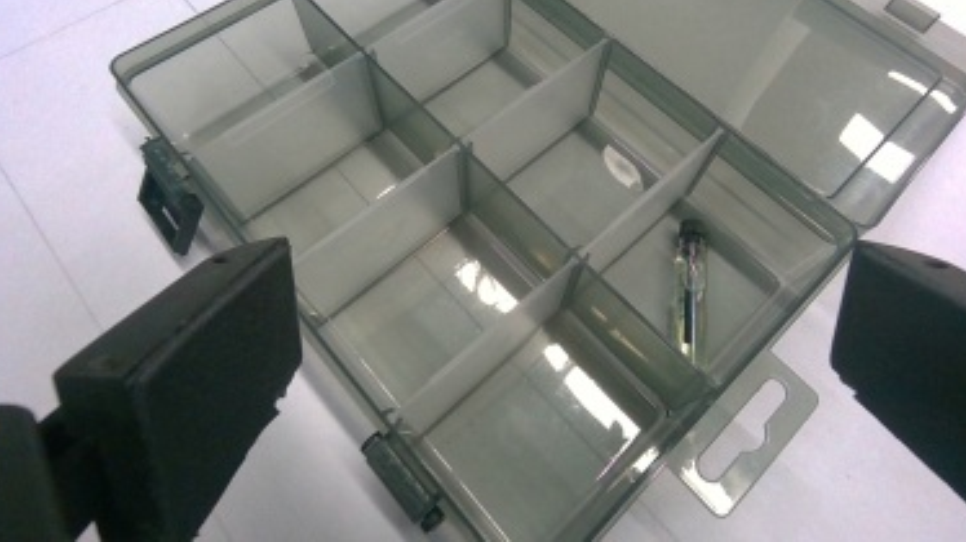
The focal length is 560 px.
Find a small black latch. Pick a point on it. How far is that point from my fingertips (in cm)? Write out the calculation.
Where the fingertips would meet: at (557, 264), depth ~ 11.2 cm
Small black latch: at (169, 202), depth ~ 18.2 cm
Ahead = object depth - fingertip depth = 18.2 - 11.2 = 7.0 cm
Right of the fingertips ~ -12.1 cm
Down from the fingertips ~ -1.6 cm
Distance = sqrt(ahead**2 + right**2 + down**2) = sqrt(7.0**2 + (-12.1)**2 + (-1.6)**2) = 14.1 cm
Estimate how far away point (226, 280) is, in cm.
7.3
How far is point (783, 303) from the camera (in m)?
0.186
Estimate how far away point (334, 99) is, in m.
0.184
